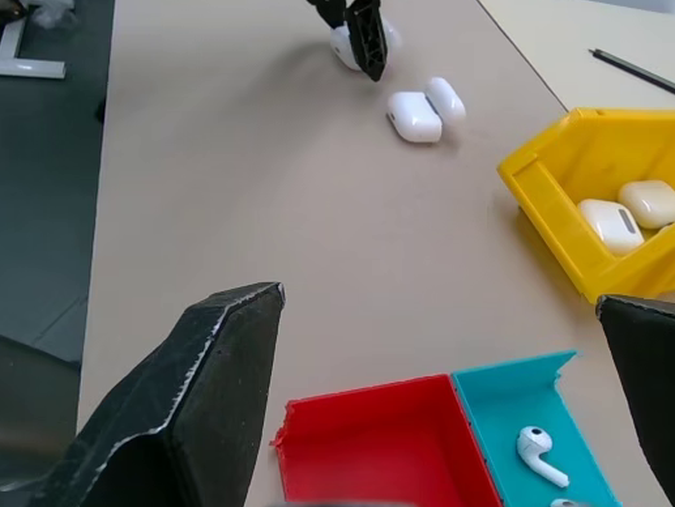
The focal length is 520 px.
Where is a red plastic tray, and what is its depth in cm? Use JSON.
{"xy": [394, 442], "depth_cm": 23.2}
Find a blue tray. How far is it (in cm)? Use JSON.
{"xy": [508, 396], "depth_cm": 26.4}
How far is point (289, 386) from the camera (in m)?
0.239
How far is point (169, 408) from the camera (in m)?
0.058
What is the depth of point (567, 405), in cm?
27.4
